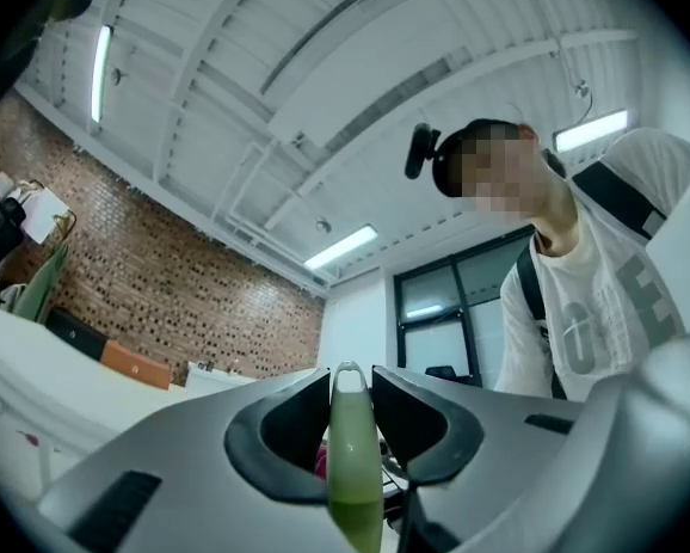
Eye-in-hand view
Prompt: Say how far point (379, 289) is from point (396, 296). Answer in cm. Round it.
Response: About 32 cm, straight-line.

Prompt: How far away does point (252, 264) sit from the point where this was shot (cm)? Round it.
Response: That's 262 cm.

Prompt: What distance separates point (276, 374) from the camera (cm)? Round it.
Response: About 230 cm.

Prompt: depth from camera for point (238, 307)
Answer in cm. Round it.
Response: 224 cm, roughly.

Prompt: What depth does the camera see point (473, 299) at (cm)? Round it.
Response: 195 cm.

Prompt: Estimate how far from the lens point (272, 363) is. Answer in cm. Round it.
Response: Point (272, 363) sits about 232 cm away.

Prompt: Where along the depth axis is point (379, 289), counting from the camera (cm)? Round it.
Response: Point (379, 289) sits about 268 cm away.

